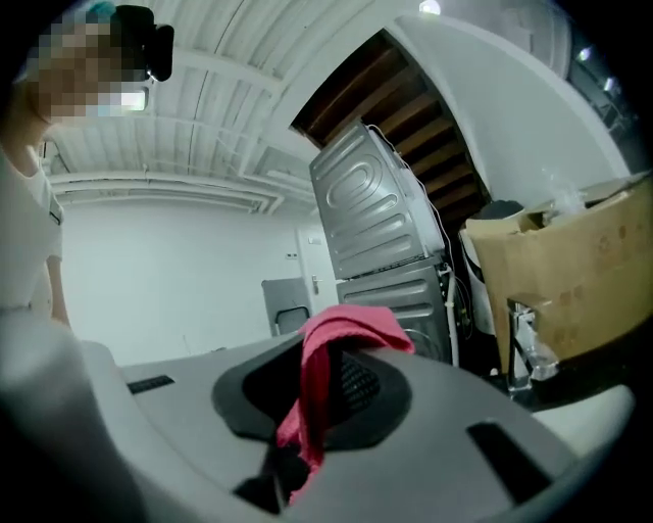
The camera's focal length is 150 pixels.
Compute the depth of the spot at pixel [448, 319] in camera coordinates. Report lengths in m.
Approximately 0.438 m.
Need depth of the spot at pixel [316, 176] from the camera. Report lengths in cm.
I'd estimate 92.7 cm.
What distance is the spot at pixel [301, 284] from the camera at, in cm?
Close to 221.5 cm.
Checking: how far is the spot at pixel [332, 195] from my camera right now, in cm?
Estimated at 83.6 cm.
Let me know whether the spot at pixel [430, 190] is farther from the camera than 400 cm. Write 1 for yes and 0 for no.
0
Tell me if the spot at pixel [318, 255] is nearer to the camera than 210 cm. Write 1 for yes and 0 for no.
0
